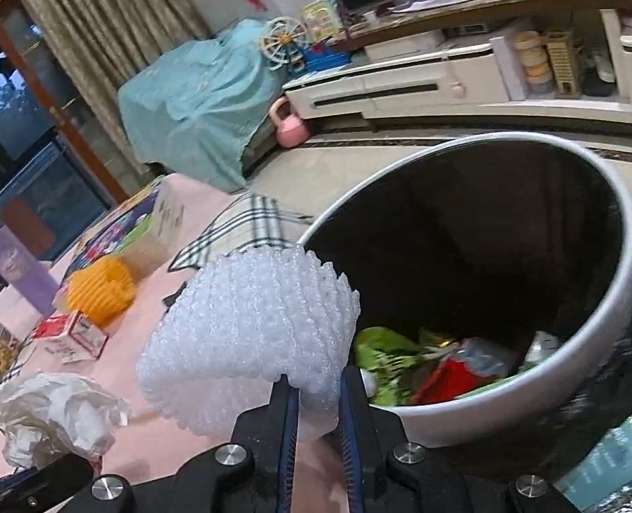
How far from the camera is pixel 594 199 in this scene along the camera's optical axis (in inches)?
6.94

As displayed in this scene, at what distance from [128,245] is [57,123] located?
2591 mm

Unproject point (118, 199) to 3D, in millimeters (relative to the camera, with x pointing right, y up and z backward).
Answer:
(-1427, 426, -2664)

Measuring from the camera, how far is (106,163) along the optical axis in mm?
2550

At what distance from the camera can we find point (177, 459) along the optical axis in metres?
0.208

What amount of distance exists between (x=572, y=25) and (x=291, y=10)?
145.1 centimetres

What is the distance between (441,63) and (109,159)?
2338 mm

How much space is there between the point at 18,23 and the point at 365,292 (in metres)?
3.141

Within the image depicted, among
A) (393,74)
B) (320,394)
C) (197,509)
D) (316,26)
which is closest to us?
(197,509)

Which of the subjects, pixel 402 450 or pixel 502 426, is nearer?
pixel 402 450

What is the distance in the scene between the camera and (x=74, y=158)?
3.477m

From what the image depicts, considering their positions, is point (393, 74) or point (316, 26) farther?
point (316, 26)

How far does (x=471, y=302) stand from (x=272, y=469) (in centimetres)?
27.7

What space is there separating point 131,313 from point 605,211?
0.411m

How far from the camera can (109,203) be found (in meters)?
3.697

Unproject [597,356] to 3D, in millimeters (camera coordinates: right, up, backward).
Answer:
(101, -35, -116)

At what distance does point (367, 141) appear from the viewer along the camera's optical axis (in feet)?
5.485

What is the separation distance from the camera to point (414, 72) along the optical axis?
127.4cm

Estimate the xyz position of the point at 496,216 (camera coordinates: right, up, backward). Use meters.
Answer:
(0.129, 0.029, -0.267)

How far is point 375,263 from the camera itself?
0.953 feet

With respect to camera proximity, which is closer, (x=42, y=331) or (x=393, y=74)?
(x=42, y=331)

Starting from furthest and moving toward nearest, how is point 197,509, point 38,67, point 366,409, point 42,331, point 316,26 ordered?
point 38,67
point 316,26
point 42,331
point 366,409
point 197,509

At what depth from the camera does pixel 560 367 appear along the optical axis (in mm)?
112
